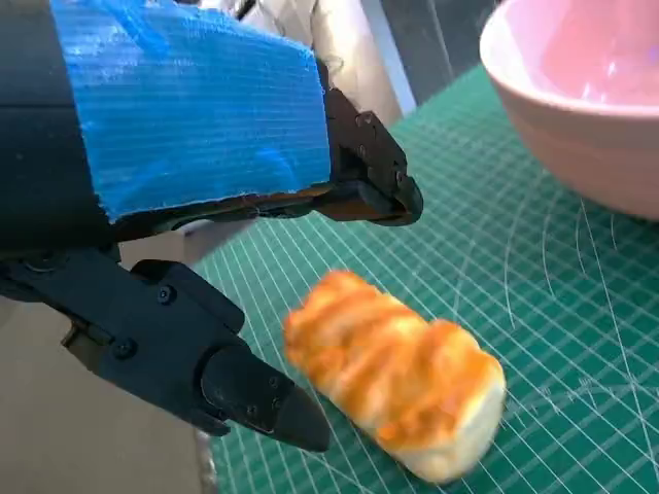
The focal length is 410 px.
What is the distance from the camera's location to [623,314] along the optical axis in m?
0.18

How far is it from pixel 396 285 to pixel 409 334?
82mm

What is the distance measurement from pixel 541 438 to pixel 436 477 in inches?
1.79

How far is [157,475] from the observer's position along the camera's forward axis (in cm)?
23.0

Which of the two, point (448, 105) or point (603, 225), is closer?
point (603, 225)

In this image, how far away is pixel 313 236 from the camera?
32.0 cm

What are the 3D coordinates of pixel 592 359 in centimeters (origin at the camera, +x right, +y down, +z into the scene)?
(11.2, 4.7, 16.9)

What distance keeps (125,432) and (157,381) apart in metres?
0.23

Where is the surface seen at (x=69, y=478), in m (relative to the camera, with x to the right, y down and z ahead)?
(-0.169, 0.149, 0.260)

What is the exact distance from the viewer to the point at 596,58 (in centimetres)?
24.5

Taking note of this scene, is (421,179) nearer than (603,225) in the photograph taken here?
No

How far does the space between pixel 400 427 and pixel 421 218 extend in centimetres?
15.8

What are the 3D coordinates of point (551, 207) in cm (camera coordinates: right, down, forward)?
(13.0, -2.5, 23.3)

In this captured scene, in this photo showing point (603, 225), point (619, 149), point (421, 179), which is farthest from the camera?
point (421, 179)

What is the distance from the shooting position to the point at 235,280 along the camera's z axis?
1.073ft

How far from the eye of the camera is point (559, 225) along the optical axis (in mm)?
223

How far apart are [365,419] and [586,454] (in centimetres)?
8.3

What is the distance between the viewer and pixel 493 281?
0.22 metres

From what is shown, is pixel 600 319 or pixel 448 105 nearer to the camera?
pixel 600 319

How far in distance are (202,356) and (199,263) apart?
0.970ft

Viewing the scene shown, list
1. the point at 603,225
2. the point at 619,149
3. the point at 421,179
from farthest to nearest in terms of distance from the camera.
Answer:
1. the point at 421,179
2. the point at 603,225
3. the point at 619,149

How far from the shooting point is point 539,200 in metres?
0.24

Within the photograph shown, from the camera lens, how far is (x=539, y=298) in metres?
0.20
